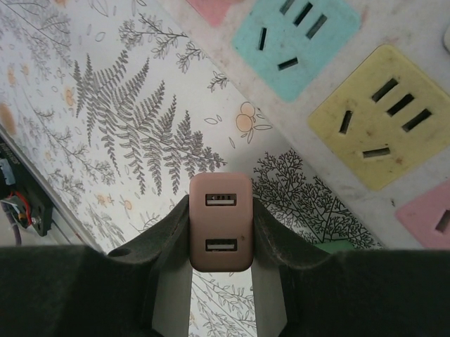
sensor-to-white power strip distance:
7.5 centimetres.
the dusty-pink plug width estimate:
2.5 centimetres.
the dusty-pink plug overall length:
4.0 centimetres.
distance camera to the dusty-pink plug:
11.1 centimetres.
